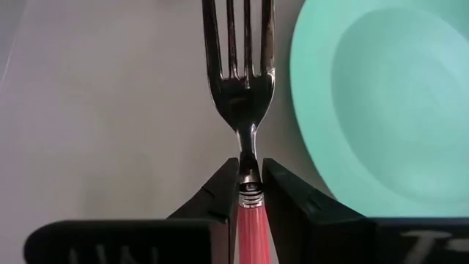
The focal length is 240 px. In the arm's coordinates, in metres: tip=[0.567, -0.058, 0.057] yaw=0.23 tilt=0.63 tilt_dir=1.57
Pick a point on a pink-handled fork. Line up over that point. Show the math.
Pink-handled fork: at (247, 101)
Where the gripper would land: (255, 172)
Offset right in the picture ≈ -0.007 m
Offset up in the picture ≈ 0.027 m
Picture right, in the arm's axes = (cos(yaw), sin(yaw)) = (cos(0.23), sin(0.23)) = (0.974, 0.228)
Picture up, in the arm's axes = (-sin(yaw), cos(yaw)) = (-0.228, 0.974)
Move = offset right × picture right + offset up × picture up = -0.007 × (0.974, 0.228) + 0.027 × (-0.228, 0.974) = (-0.013, 0.025) m
Goal = tip + move = (0.567, -0.058) + (-0.013, 0.025) = (0.554, -0.033) m
Length of the move = √((-0.013)² + 0.025²) = 0.028 m
Already lined up (within 0.02 m)? 0.028 ≥ 0.02, so no
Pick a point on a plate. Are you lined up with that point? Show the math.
Plate: at (381, 96)
Where the gripper would land: (255, 172)
Offset right in the picture ≈ 0.125 m
Offset up in the picture ≈ 0.068 m
Picture right, in the arm's axes = (cos(yaw), sin(yaw)) = (cos(0.23), sin(0.23)) = (0.974, 0.228)
Picture up, in the arm's axes = (-sin(yaw), cos(yaw)) = (-0.228, 0.974)
Move = offset right × picture right + offset up × picture up = 0.125 × (0.974, 0.228) + 0.068 × (-0.228, 0.974) = (0.106, 0.095) m
Goal = tip + move = (0.567, -0.058) + (0.106, 0.095) = (0.673, 0.037) m
Length of the move = √(0.106² + 0.095²) = 0.142 m
Lined up (within 0.02 m)? 0.142 ≥ 0.02, so no
